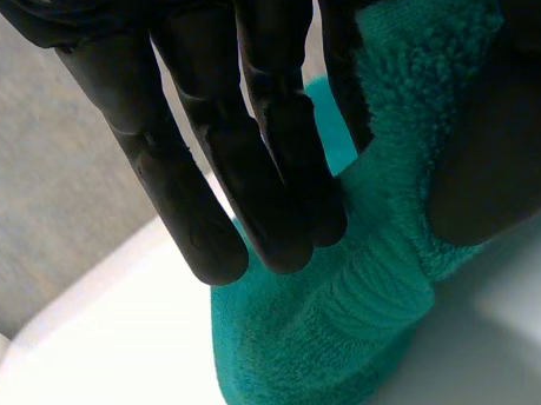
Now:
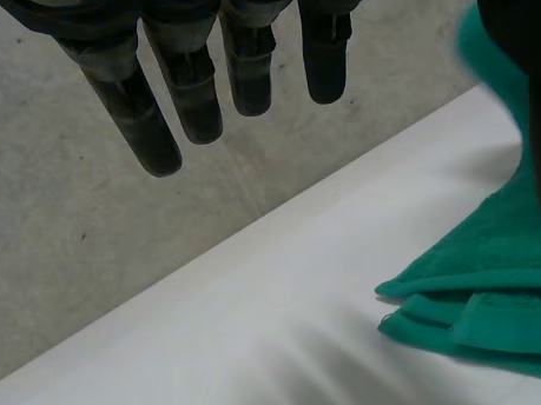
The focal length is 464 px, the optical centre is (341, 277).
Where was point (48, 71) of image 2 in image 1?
out of view
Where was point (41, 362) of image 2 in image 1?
[139, 237]
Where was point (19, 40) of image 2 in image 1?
out of view
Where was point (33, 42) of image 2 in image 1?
out of view
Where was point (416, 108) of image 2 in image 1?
out of view
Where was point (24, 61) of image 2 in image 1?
out of view
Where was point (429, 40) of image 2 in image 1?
out of view
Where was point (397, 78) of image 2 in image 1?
out of view
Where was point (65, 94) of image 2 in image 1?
out of view
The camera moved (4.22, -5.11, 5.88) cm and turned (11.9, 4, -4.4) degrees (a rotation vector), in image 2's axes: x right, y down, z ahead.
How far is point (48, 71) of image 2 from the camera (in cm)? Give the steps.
Match in image 1: out of view, so can't triangulate
Depth by eye ≈ 53.8 cm
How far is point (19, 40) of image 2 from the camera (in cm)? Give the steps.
Match in image 1: out of view, so can't triangulate
Depth by eye ≈ 52.1 cm
